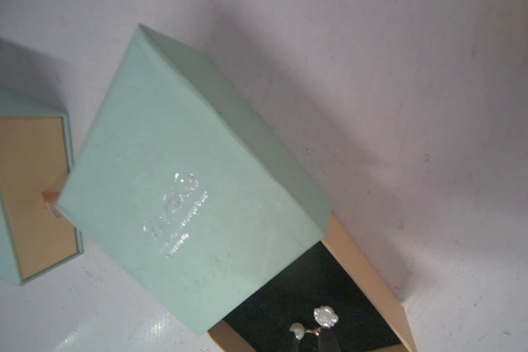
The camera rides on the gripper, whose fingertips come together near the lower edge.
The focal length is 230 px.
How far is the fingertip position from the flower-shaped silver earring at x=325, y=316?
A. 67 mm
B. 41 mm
B. 41 mm
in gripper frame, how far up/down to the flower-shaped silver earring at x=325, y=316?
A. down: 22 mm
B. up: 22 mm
A. down: 22 mm
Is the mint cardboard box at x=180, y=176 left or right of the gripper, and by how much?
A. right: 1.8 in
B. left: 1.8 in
B. left: 1.8 in
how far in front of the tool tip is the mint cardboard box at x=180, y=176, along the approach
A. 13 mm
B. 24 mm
B. 24 mm
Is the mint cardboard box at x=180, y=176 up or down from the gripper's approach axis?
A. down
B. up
B. up
